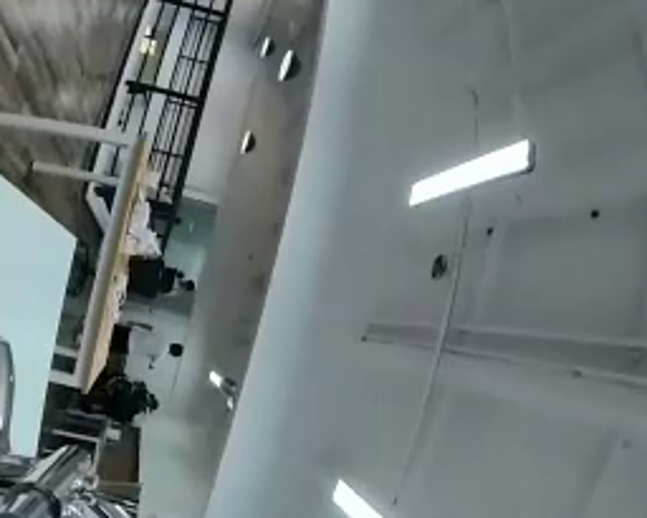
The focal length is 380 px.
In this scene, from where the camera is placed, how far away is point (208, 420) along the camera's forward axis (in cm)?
494.6

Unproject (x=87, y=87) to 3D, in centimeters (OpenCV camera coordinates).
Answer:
(-173.1, -152.4, 271.0)

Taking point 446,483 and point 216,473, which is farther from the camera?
point 216,473

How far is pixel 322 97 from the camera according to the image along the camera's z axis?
4.636 m

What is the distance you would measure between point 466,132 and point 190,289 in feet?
13.206

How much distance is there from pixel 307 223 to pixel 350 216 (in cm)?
52.6

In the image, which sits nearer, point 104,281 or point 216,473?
point 104,281

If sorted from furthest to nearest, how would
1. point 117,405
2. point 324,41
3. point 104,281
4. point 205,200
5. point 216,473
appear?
point 205,200 > point 324,41 > point 117,405 > point 216,473 > point 104,281

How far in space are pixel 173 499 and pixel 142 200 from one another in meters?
3.996

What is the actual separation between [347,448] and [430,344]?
143.1 cm

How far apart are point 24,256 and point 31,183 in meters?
2.173

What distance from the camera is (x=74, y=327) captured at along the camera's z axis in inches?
149.10

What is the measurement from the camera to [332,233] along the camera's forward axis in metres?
4.440

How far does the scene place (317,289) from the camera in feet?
14.041

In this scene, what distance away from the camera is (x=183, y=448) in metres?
4.831

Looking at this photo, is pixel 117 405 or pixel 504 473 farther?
pixel 117 405

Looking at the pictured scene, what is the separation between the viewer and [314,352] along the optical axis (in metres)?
4.174

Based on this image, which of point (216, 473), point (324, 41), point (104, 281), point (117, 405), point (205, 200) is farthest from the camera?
point (205, 200)

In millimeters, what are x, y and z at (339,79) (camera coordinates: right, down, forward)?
(282, -2109, 4764)

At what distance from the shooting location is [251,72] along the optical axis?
6382mm

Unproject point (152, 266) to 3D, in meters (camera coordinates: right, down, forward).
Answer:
(-1.714, 0.015, 3.710)

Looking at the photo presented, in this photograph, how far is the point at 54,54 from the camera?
183.9 centimetres

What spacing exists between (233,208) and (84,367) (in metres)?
4.345
